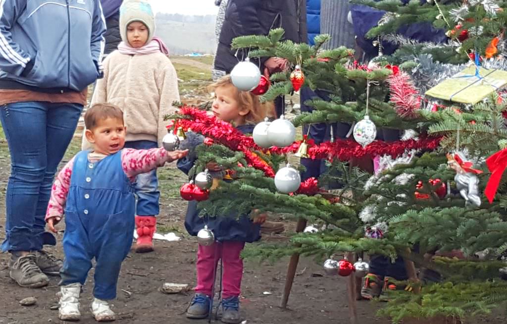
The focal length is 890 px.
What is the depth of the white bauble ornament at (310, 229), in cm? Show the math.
Opposite edges: (303, 229), (318, 230)
Real size ≈ 7.1 cm
Size in the image = √((318 - 303)² + (230 - 229)²) = 15 px
Distance from the camera = focal length × real size / size in the image = 890 × 7.1 / 15 = 421.3 cm
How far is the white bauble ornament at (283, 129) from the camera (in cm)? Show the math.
Opposite edges: (282, 115), (282, 147)
Real size ≈ 13.0 cm
Size in the image = 147 - 115 = 32 px
Distance from the camera = focal length × real size / size in the image = 890 × 13.0 / 32 = 361.6 cm
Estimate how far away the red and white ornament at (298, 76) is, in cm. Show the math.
Opposite edges: (298, 64), (295, 91)
Real size ≈ 11.0 cm
Size in the image = √((298 - 295)² + (91 - 64)²) = 27 px
Distance from the camera = focal length × real size / size in the image = 890 × 11.0 / 27 = 362.6 cm
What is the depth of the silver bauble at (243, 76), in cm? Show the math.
Opposite edges: (234, 86), (256, 65)
Real size ≈ 12.7 cm
Size in the image = √((256 - 234)² + (86 - 65)²) = 30 px
Distance from the camera = focal length × real size / size in the image = 890 × 12.7 / 30 = 376.8 cm
